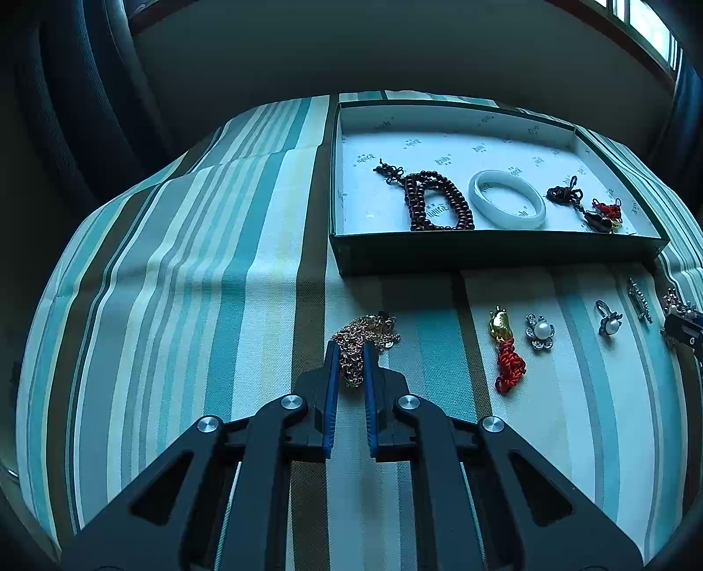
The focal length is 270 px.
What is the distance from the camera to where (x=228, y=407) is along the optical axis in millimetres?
122

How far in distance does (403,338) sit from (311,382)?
0.205 ft

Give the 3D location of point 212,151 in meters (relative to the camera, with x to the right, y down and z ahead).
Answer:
(-0.213, -0.205, 0.338)

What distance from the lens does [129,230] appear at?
0.714ft

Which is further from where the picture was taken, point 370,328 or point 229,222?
point 229,222

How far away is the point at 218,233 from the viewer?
0.638 feet

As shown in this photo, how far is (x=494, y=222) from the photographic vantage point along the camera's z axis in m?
0.17

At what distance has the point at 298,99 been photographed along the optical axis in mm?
409

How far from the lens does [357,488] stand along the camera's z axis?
3.85 inches

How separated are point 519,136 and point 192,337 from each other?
399 millimetres

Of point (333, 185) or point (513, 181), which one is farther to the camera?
point (513, 181)

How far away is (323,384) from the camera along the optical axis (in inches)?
3.45

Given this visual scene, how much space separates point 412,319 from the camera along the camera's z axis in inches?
5.63

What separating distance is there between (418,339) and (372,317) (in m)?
0.03

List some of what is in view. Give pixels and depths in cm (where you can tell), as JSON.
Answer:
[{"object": "tangled gold chain", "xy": [365, 339]}, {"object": "white bangle", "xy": [507, 200]}, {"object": "dark curtain", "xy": [87, 87]}, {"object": "striped cloth", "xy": [197, 286], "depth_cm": 16.4}, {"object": "dark green box", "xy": [483, 253], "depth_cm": 14.2}, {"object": "pearl flower", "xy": [541, 332], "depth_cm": 12.4}]

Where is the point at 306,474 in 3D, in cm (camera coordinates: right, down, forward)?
(-2.1, 8.8, 10.3)

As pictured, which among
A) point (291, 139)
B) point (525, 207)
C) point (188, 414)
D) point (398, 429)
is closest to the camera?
point (398, 429)

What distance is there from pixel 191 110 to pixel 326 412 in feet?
2.81
